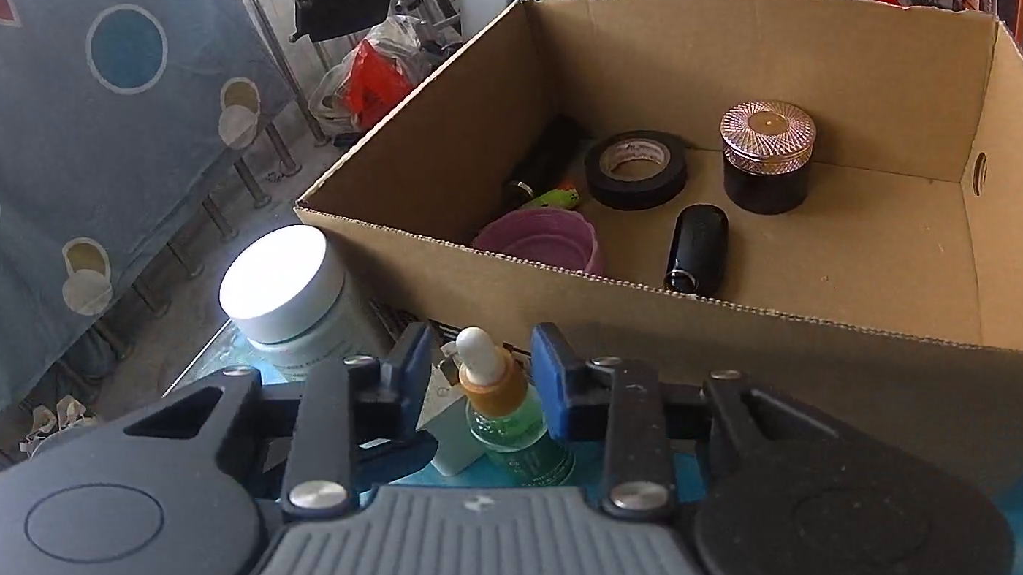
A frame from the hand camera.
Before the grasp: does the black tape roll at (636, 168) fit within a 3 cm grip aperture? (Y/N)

N

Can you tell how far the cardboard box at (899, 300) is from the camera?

Around 21.8 cm.

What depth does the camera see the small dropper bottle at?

About 15.5 cm from the camera.

